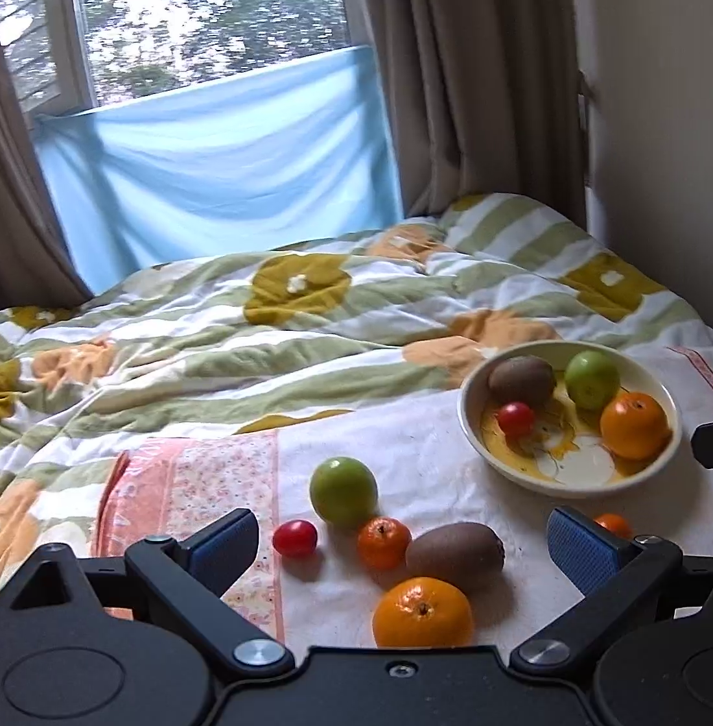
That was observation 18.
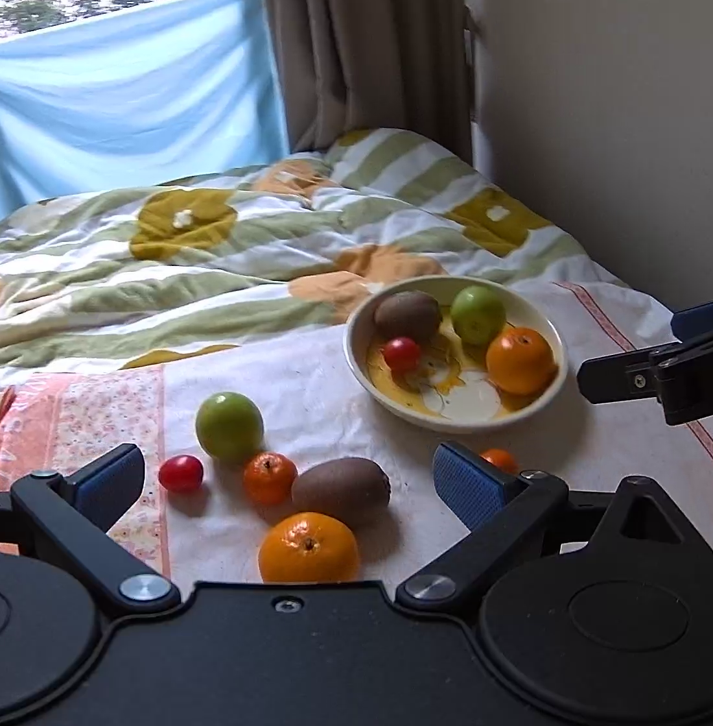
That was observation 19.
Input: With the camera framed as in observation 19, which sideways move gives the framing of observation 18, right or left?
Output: left
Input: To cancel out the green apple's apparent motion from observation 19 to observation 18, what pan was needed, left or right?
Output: right
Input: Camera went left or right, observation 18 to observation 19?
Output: right
